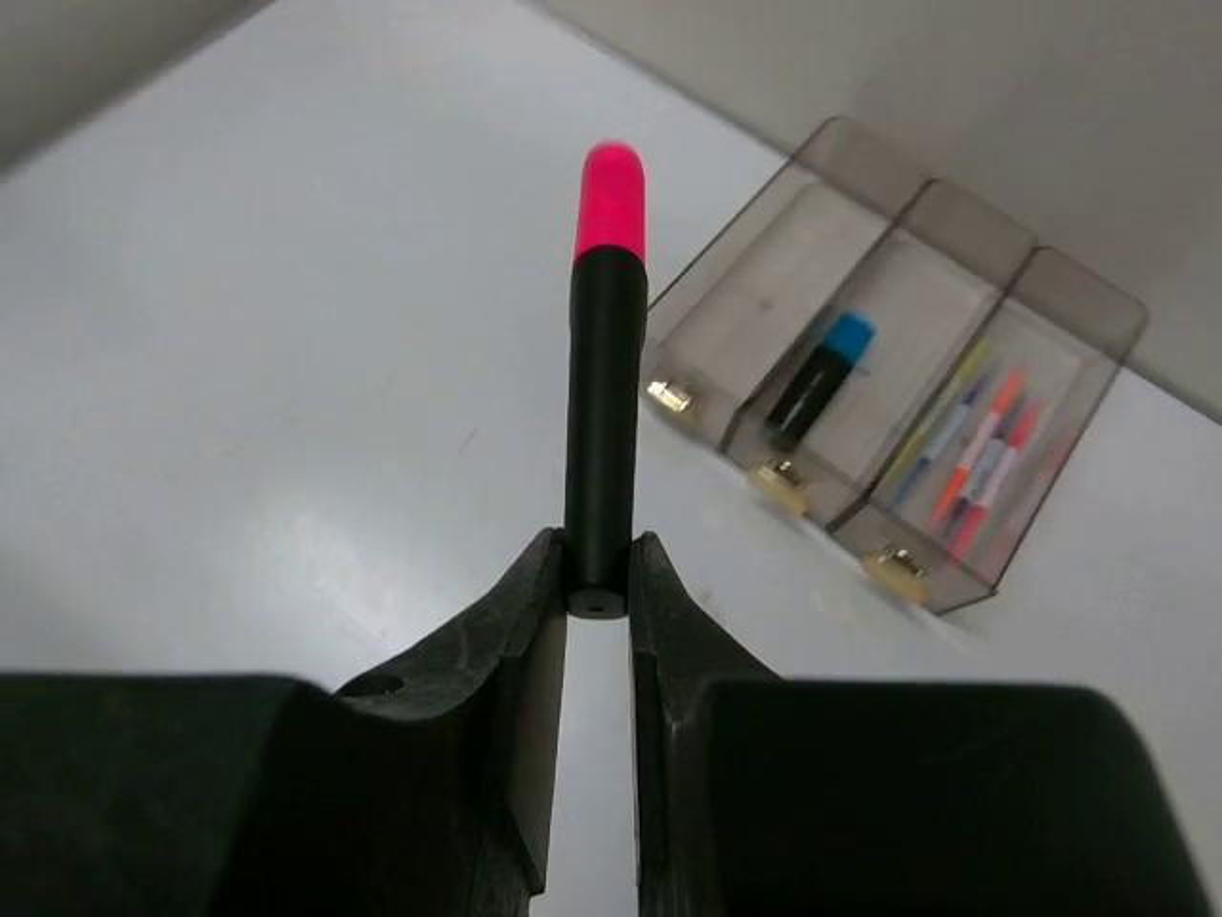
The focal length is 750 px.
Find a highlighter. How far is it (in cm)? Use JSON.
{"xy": [606, 383], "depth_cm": 14.8}
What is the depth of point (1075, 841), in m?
0.030
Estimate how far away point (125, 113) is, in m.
0.530
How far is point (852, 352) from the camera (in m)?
0.478
